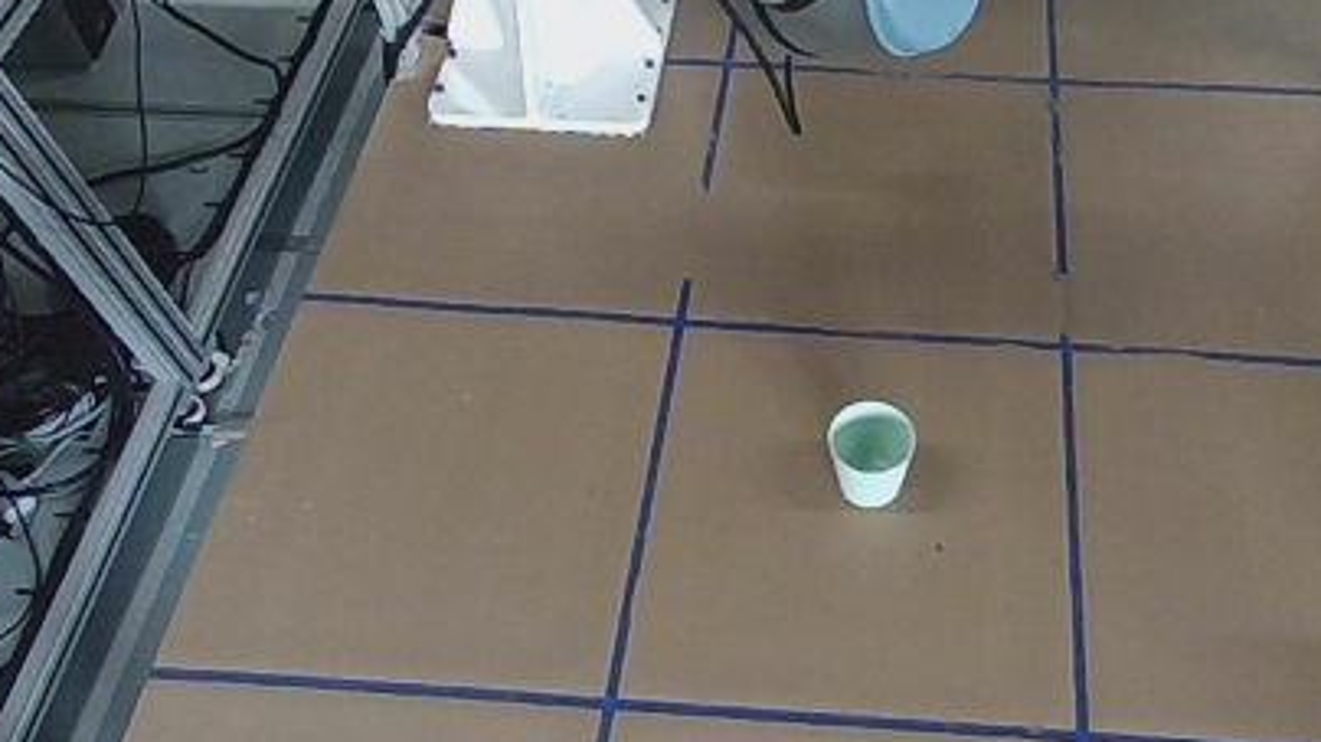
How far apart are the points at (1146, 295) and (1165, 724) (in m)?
0.462
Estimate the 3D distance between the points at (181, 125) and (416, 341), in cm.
156.6
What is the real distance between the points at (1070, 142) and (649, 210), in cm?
49.2
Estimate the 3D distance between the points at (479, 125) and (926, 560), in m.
0.745
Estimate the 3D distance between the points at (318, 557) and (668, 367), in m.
0.369
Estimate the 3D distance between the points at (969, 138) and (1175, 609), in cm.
60.3
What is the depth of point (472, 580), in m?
1.087
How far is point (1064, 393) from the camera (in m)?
1.208
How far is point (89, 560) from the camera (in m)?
1.899
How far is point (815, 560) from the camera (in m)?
1.097
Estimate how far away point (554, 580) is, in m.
1.089
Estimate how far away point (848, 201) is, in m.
1.351
